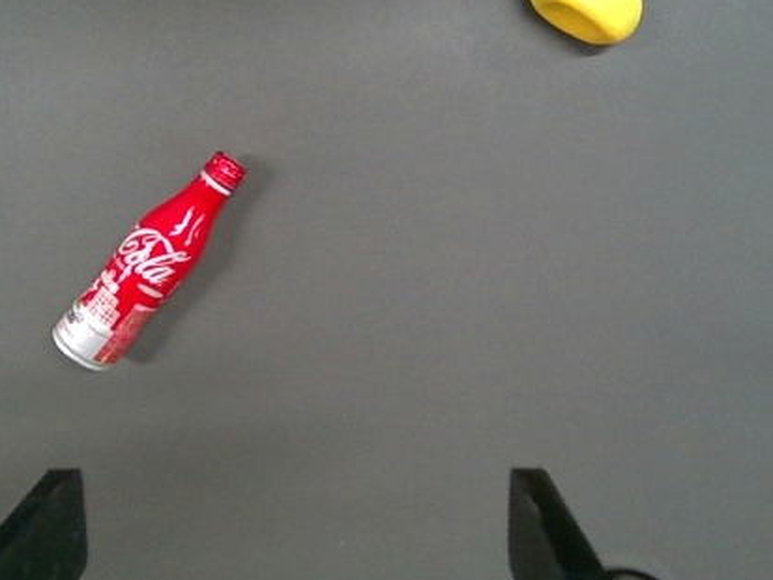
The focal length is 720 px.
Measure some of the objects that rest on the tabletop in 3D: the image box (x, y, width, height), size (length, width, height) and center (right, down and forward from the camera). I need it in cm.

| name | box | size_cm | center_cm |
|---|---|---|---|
| red coca-cola bottle | [52, 152, 193, 218] | [18.4, 4.9, 5.5] | [-16.9, -2.3, 52.7] |

